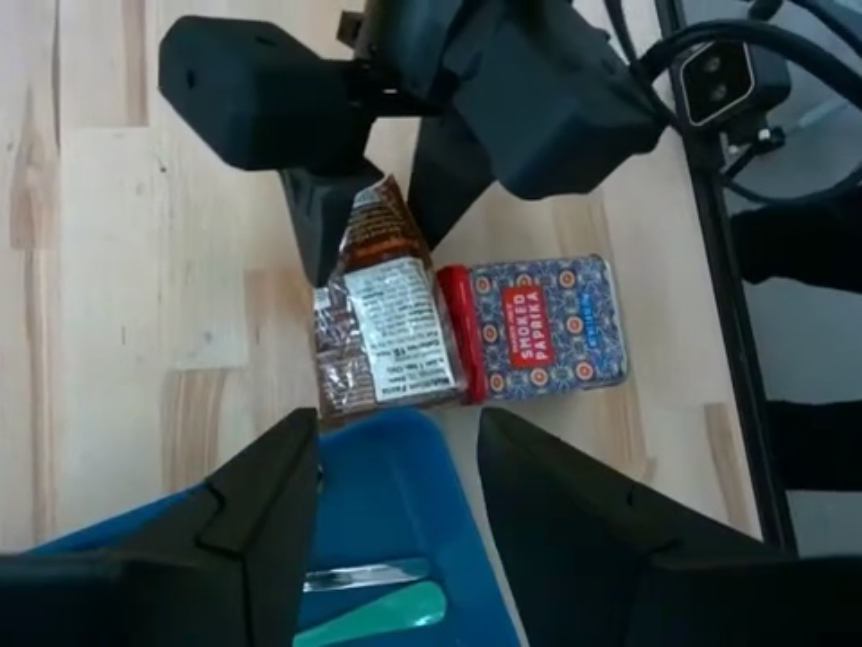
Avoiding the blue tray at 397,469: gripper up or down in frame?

Up.

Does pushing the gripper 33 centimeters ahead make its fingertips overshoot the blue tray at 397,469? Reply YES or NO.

YES.

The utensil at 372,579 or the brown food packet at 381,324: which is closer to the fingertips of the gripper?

The brown food packet.

